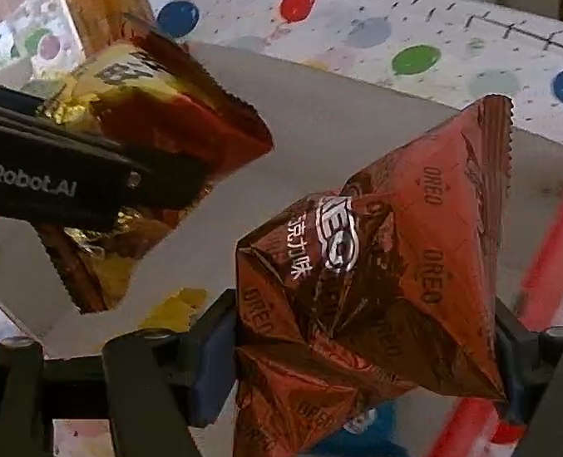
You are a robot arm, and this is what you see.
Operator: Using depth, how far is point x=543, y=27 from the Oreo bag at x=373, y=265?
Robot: 48.4 centimeters
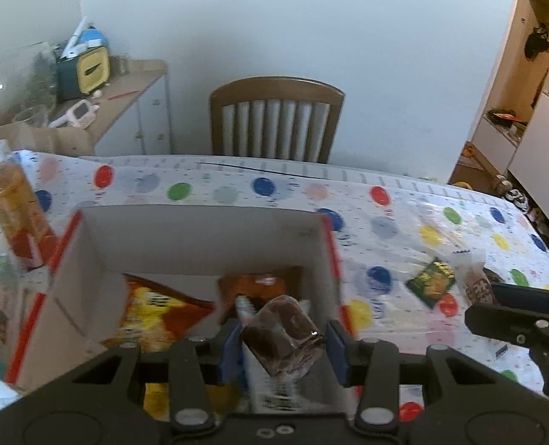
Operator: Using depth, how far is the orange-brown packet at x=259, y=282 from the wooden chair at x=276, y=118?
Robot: 84.1 centimeters
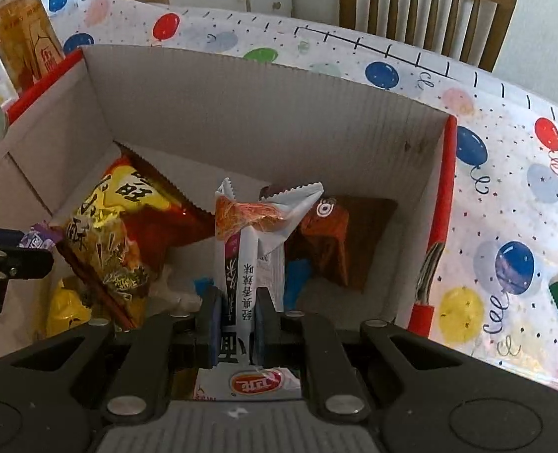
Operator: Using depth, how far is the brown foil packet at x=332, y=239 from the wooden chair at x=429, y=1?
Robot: 85.1 centimeters
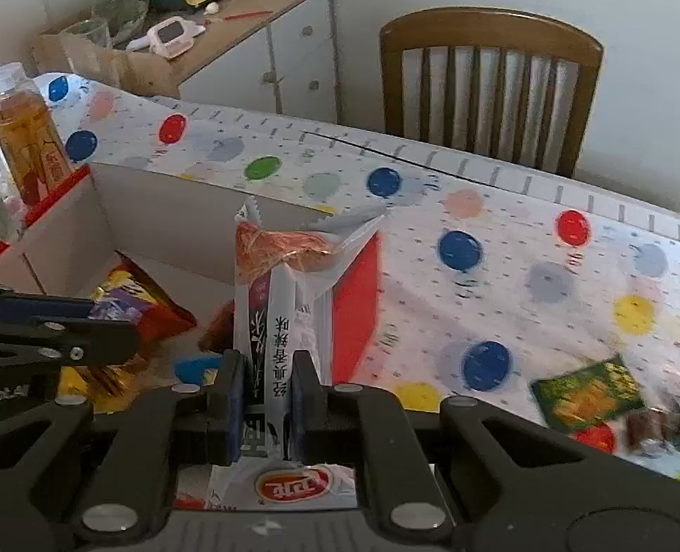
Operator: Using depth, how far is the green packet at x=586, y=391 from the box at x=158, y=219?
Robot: 38.4 centimeters
